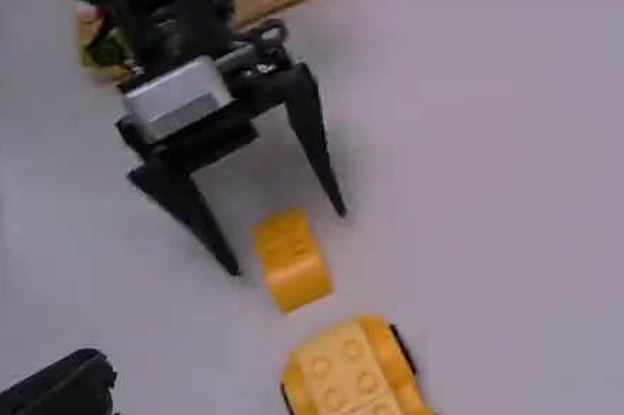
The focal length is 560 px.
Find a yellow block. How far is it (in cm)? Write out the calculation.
Location: (297, 280)
Endpoints: (271, 216), (308, 303)
Size in pixels = √((308 - 271)² + (303 - 216)²) = 95 px
Actual size ≈ 5.5 cm
Depth = focal length × actual size / size in pixels = 560 × 5.5 / 95 = 32.4 cm
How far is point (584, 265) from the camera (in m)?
0.294
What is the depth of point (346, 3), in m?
0.482
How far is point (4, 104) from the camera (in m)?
0.487
